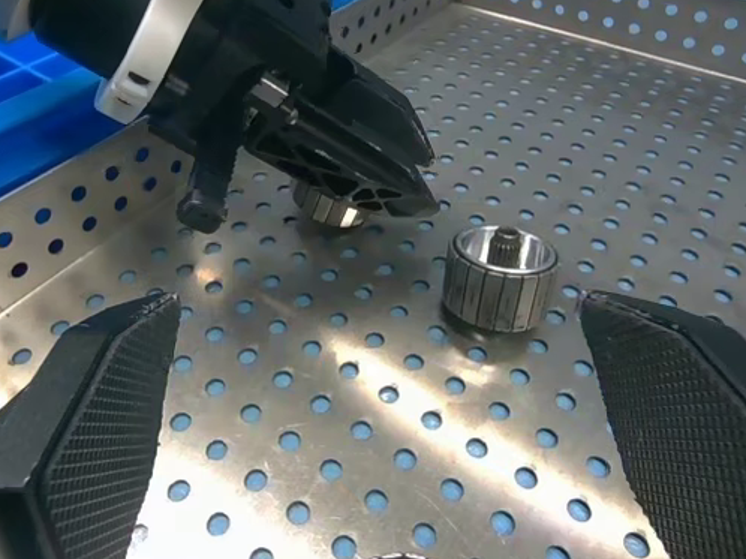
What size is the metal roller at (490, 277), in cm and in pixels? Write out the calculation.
True span ≈ 3.5 cm
Edges: (447, 270), (552, 287)
Span in the image = √((552 − 447)² + (287 − 270)²) = 106 px
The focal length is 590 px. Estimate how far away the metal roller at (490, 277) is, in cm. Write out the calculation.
Distance from the camera = focal length × true span / span in the image = 590 × 3.5 / 106 = 19.5 cm
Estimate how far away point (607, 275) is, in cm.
23.7
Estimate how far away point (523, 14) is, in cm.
39.9
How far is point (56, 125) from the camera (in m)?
0.220
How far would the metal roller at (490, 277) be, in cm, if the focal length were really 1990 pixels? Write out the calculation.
Distance from the camera = focal length × true span / span in the image = 1990 × 3.5 / 106 = 65.7 cm
